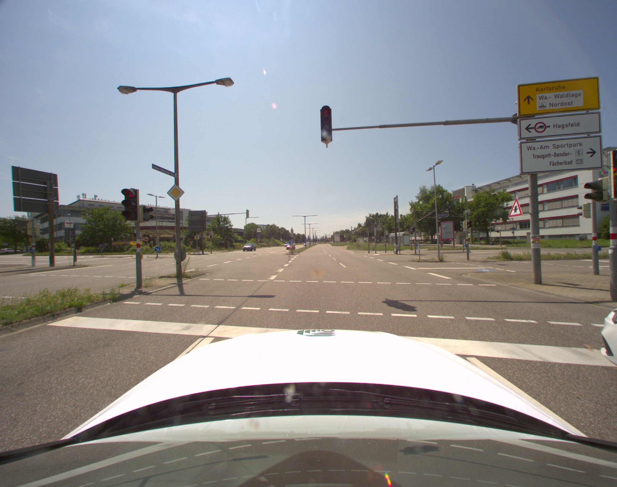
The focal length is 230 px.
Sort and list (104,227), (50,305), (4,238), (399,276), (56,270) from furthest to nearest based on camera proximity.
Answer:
(4,238), (104,227), (56,270), (399,276), (50,305)

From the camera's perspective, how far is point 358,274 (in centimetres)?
1090

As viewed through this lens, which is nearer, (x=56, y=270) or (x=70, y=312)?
(x=70, y=312)

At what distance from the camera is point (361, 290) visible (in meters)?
7.20

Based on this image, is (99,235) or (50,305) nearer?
(50,305)

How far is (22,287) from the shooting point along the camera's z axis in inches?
343

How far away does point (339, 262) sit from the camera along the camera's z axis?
17879 mm

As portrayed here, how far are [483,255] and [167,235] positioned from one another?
255ft

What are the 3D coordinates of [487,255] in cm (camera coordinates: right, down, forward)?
(1534, 119, 2022)

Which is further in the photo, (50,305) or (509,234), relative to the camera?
(509,234)

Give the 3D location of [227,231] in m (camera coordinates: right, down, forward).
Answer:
(-22.88, -2.75, 61.87)

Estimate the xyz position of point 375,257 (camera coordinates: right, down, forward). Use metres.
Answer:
(6.26, 1.49, 23.01)

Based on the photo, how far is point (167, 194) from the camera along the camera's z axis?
425 inches

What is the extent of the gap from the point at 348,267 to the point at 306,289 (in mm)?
6959

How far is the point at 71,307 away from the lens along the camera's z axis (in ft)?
17.6

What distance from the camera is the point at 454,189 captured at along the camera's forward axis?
69.5 m

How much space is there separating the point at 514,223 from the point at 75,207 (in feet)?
375

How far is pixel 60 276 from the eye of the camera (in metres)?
11.6

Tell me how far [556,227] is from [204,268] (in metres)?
57.0

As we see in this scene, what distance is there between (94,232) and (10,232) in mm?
40949

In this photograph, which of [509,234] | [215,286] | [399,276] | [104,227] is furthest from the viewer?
[509,234]

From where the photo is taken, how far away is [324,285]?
8.25 meters

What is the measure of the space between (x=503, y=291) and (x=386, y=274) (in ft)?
14.5
